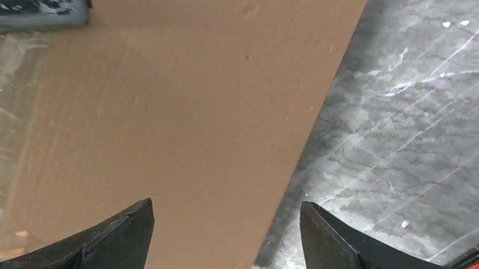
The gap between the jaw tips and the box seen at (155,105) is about 7.5 centimeters.
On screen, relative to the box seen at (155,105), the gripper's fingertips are lower.
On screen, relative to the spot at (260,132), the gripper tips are lower.
